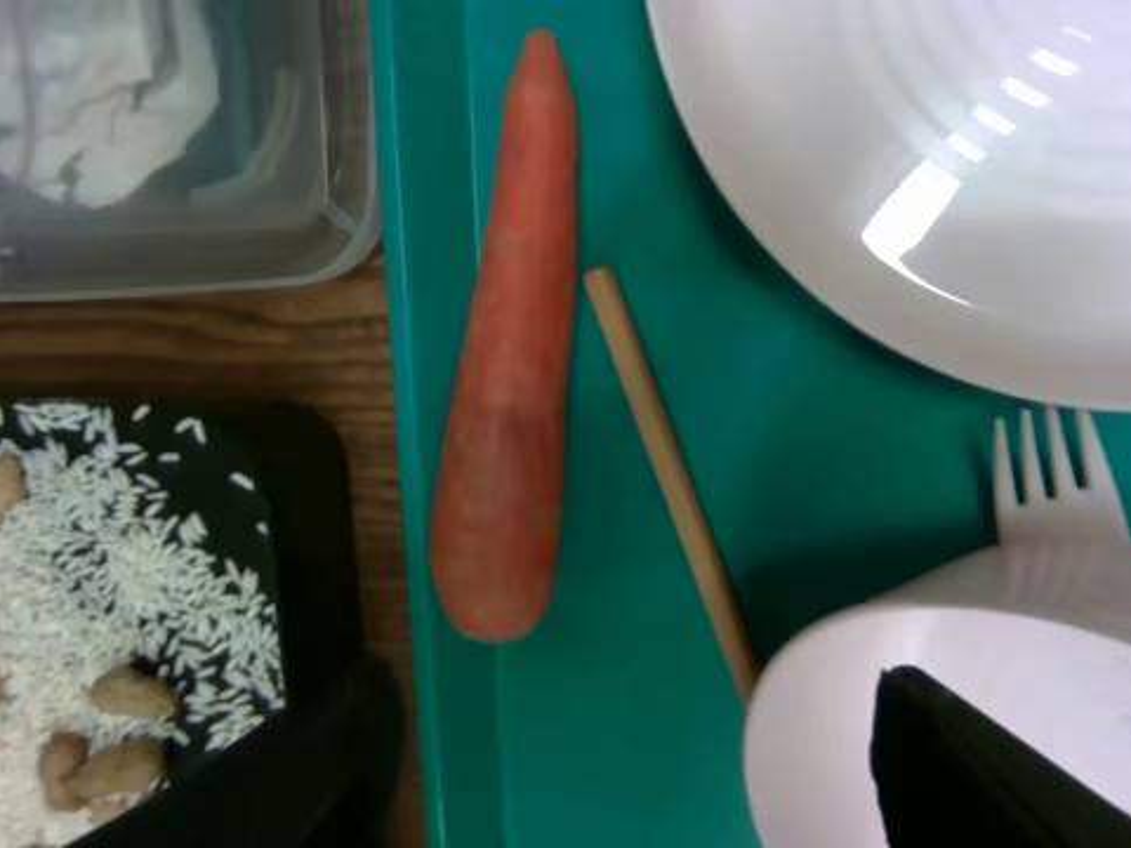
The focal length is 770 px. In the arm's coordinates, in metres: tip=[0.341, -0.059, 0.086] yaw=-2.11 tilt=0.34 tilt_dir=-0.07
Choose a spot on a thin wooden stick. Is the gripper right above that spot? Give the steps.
Thin wooden stick: at (604, 293)
Where the gripper would land: (695, 515)
Offset right in the image ≈ -0.021 m
Offset up in the image ≈ 0.051 m
Image right, in the arm's axes = (cos(yaw), sin(yaw)) = (cos(-2.11), sin(-2.11)) = (-0.513, -0.858)
Image up, in the arm's axes = (-sin(yaw), cos(yaw)) = (0.858, -0.513)
Move = offset right · image right + offset up · image up = -0.021 · (-0.513, -0.858) + 0.051 · (0.858, -0.513) = (0.055, -0.008) m
New position = tip + move = (0.341, -0.059) + (0.055, -0.008) = (0.396, -0.067) m
Distance to move = √(0.055² + (-0.008)²) = 0.056 m
Lined up (within 0.02 m)? 0.056 ≥ 0.02, so no
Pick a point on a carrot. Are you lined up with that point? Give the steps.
Carrot: at (493, 533)
Where the gripper would land: (695, 515)
Offset right in the image ≈ -0.041 m
Offset up in the image ≈ 0.000 m
Image right, in the arm's axes = (cos(yaw), sin(yaw)) = (cos(-2.11), sin(-2.11)) = (-0.513, -0.858)
Image up, in the arm's axes = (-sin(yaw), cos(yaw)) = (0.858, -0.513)
Move = offset right · image right + offset up · image up = -0.041 · (-0.513, -0.858) + 0.000 · (0.858, -0.513) = (0.021, 0.035) m
New position = tip + move = (0.341, -0.059) + (0.021, 0.035) = (0.362, -0.024) m
Distance to move = √(0.021² + 0.035²) = 0.041 m
Lined up (within 0.02 m)? 0.041 ≥ 0.02, so no
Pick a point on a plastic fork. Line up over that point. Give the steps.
Plastic fork: at (1075, 514)
Where the gripper would land: (695, 515)
Offset right in the image ≈ 0.080 m
Offset up in the image ≈ 0.006 m
Image right, in the arm's axes = (cos(yaw), sin(yaw)) = (cos(-2.11), sin(-2.11)) = (-0.513, -0.858)
Image up, in the arm's axes = (-sin(yaw), cos(yaw)) = (0.858, -0.513)
Move = offset right · image right + offset up · image up = 0.080 · (-0.513, -0.858) + 0.006 · (0.858, -0.513) = (-0.036, -0.072) m
New position = tip + move = (0.341, -0.059) + (-0.036, -0.072) = (0.305, -0.131) m
Distance to move = √((-0.036)² + (-0.072)²) = 0.080 m
Already lined up (within 0.02 m)? 0.080 ≥ 0.02, so no
